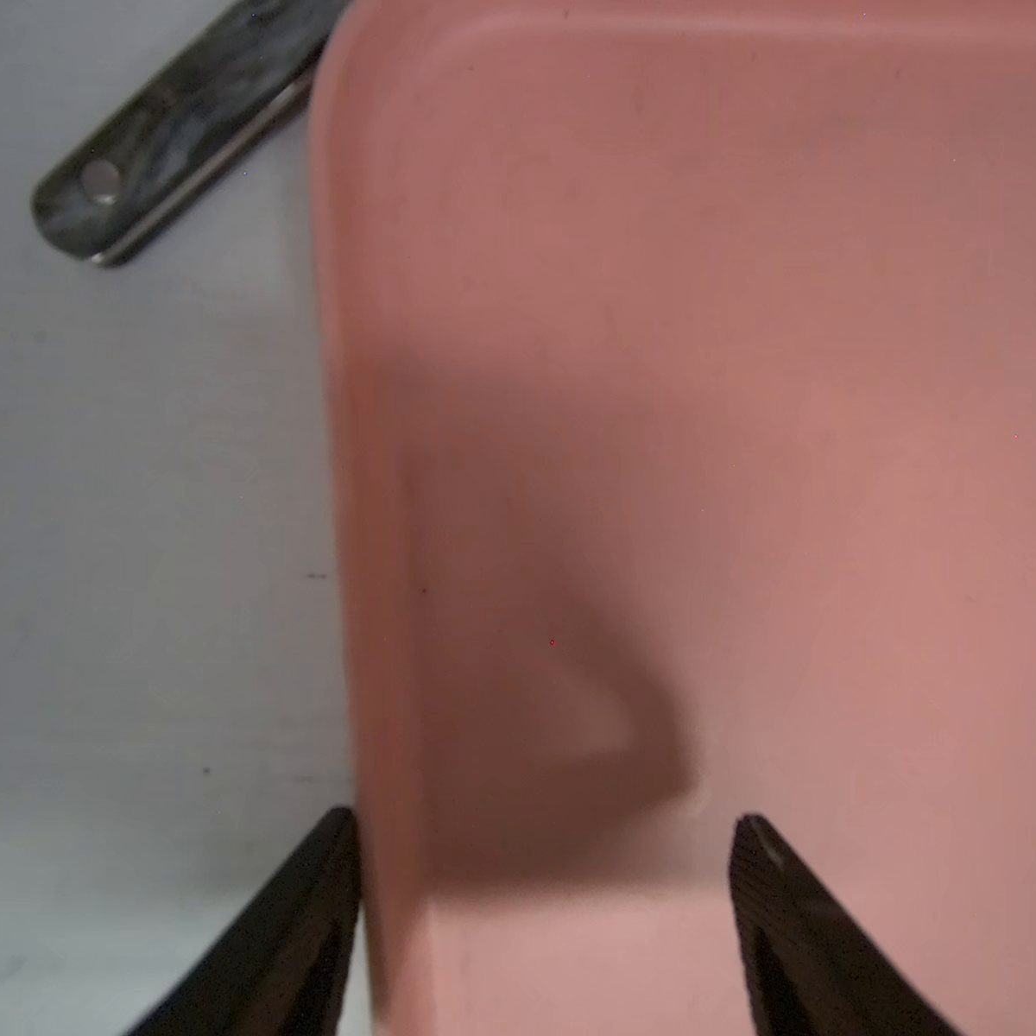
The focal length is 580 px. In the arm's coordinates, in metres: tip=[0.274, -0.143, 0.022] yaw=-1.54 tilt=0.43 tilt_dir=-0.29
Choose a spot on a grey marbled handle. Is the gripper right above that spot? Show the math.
Grey marbled handle: at (173, 133)
Going straight down, the gripper lands at: (543, 795)
Error right in the image ≈ -0.055 m
Error up in the image ≈ 0.103 m
Image right, in the arm's axes = (cos(yaw), sin(yaw)) = (cos(-1.54), sin(-1.54)) = (0.031, -1.000)
Image up, in the arm's axes = (-sin(yaw), cos(yaw)) = (1.000, 0.031)
Move = error right × image right + error up × image up = -0.055 × (0.031, -1.000) + 0.103 × (1.000, 0.031) = (0.101, 0.058) m
New position = tip + move = (0.274, -0.143) + (0.101, 0.058) = (0.375, -0.085) m
Length of the move = √(0.101² + 0.058²) = 0.116 m
Lined up (within 0.02 m)? 0.116 ≥ 0.02, so no
